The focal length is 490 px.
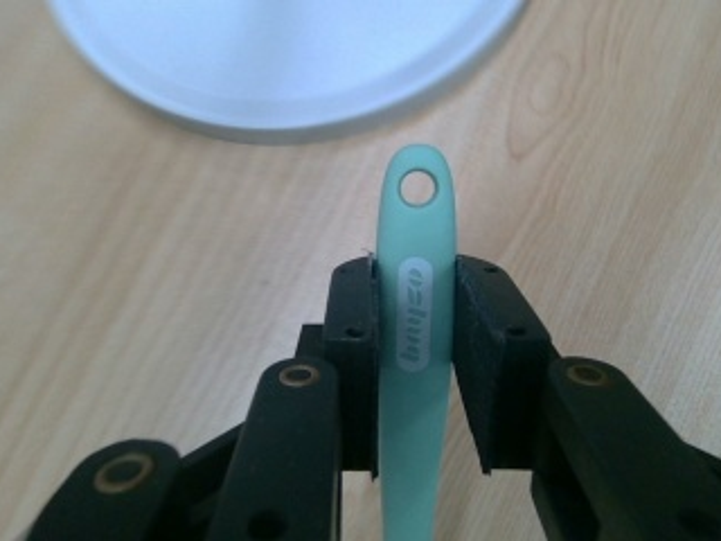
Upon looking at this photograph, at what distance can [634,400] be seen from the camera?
0.064 metres

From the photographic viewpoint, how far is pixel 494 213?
0.174 meters

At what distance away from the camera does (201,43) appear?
18.5 cm

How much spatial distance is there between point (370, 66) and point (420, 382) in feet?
0.412

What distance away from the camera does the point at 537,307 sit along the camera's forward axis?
6.59 inches

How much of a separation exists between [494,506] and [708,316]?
0.313 ft

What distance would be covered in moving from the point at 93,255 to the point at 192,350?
0.054 meters

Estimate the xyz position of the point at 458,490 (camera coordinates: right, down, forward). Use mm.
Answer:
(32, 72, 160)

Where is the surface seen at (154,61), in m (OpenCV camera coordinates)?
(-0.078, -0.079, 0.185)

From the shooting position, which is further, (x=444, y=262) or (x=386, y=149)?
(x=386, y=149)

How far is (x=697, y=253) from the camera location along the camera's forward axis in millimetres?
165

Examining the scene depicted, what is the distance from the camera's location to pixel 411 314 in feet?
0.315

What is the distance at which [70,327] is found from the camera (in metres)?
0.182

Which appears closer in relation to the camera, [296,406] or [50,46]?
[296,406]

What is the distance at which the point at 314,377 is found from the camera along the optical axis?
0.232 feet

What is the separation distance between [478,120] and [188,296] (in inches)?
4.92

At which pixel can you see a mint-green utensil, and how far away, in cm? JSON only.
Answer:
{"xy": [413, 339], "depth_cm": 9.6}

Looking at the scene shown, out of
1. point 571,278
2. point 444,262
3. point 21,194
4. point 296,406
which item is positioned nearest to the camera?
point 296,406
